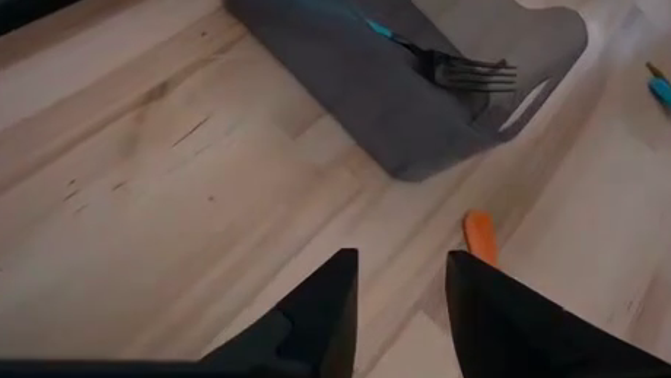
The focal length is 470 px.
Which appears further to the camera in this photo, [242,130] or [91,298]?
[242,130]

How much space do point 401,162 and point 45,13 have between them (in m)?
0.20

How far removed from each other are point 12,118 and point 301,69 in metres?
0.14

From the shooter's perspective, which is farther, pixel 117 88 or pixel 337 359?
pixel 117 88

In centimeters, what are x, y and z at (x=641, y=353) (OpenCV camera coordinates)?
(4.0, 2.2, 5.9)

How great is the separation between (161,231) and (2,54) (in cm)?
11.5

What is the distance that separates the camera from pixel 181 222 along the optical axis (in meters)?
0.24

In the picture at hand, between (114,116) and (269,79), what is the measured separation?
0.09 m

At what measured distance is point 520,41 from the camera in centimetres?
31.2

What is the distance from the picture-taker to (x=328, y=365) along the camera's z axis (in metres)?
0.07

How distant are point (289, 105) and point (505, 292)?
0.729ft

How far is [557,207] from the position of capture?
0.33 m

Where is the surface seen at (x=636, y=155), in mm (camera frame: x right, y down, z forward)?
(254, -28, 380)

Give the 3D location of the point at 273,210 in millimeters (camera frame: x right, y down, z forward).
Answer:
(-33, 12, 257)

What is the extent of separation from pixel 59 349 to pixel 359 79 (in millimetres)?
187

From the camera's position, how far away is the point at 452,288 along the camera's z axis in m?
0.10

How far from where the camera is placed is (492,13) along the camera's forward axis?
0.32m

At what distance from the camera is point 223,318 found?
0.23m

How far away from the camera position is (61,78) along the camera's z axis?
24.4 cm

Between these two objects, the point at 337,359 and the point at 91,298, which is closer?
the point at 337,359

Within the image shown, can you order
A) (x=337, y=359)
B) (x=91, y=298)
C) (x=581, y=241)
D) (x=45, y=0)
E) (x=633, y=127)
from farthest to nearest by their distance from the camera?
(x=633, y=127), (x=581, y=241), (x=45, y=0), (x=91, y=298), (x=337, y=359)

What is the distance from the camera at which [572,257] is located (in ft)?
1.04

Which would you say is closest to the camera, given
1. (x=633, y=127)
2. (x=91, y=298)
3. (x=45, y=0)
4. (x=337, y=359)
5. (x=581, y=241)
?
(x=337, y=359)
